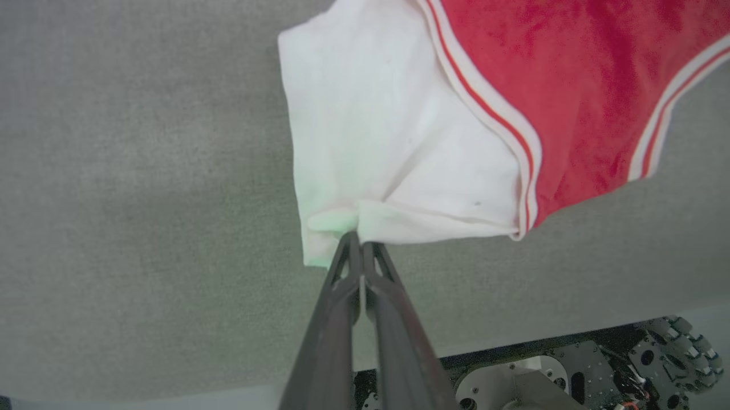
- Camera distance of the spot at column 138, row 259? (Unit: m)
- That's 0.148m.
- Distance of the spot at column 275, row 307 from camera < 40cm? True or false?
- True.
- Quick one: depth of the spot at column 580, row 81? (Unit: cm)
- 15.0cm, roughly.
